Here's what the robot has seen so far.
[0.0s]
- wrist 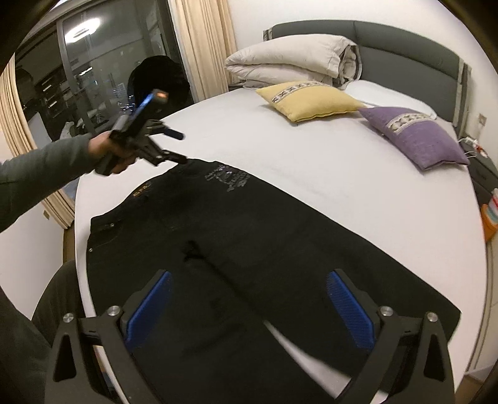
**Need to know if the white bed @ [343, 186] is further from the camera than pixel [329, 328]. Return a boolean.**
true

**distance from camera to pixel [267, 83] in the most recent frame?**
1059 mm

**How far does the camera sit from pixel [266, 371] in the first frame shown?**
200 mm

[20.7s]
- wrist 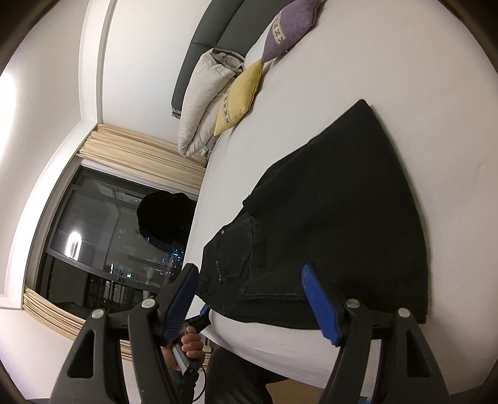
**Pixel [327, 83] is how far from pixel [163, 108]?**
2911 mm

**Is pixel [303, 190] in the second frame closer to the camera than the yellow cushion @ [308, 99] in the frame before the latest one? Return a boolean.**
true

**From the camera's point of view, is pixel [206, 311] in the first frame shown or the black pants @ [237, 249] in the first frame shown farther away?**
the black pants @ [237, 249] in the first frame shown

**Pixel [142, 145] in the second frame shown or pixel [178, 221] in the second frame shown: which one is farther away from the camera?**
pixel [142, 145] in the second frame shown

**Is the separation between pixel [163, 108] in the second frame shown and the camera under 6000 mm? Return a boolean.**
true

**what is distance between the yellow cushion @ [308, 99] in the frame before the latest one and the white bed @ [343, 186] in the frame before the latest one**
469 mm

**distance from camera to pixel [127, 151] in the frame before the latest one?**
321 mm

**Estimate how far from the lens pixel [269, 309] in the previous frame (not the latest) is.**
254 mm

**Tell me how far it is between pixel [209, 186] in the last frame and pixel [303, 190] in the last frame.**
1056 mm

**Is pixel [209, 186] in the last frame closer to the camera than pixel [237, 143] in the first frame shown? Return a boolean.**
false

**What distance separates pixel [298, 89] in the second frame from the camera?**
396 mm

